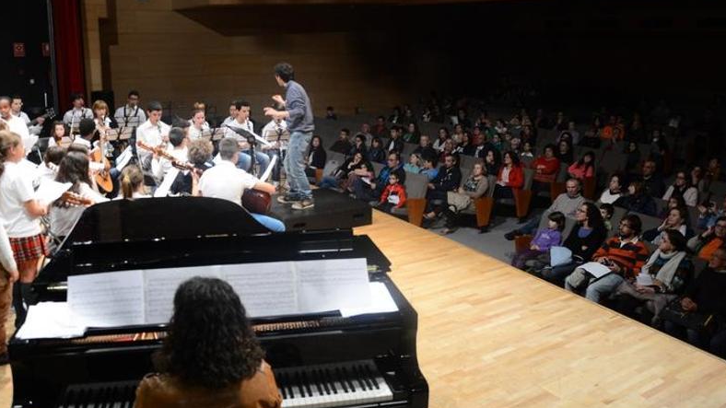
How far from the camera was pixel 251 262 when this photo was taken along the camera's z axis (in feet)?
9.08

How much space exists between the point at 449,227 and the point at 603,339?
3149 mm

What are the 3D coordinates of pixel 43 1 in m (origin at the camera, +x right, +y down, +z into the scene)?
(-5.10, -3.24, 11.59)

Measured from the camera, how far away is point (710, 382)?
161 inches

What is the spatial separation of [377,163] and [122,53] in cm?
618

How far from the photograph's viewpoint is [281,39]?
1393cm

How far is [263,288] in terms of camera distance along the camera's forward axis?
2716 mm

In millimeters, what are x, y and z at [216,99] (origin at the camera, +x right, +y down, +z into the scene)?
(-2736, -1967, 13617)

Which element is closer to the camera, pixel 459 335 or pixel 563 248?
pixel 459 335

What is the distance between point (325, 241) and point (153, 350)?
3.04 ft

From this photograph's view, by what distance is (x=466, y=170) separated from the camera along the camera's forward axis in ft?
26.5

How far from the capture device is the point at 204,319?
1.88m

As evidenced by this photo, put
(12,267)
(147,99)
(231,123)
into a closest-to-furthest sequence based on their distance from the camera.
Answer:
(12,267)
(231,123)
(147,99)

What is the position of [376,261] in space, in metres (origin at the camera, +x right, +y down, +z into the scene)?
(0.06, 0.26, 3.25)

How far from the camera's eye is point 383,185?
8198mm

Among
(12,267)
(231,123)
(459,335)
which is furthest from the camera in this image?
(231,123)

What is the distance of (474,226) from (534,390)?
3918 millimetres

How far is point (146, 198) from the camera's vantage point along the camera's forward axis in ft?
12.8

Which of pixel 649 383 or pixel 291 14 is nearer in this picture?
pixel 649 383

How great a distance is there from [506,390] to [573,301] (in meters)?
1.44

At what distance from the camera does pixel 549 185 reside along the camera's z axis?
26.4ft

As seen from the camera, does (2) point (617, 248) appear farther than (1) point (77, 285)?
Yes

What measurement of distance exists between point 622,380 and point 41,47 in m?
10.6
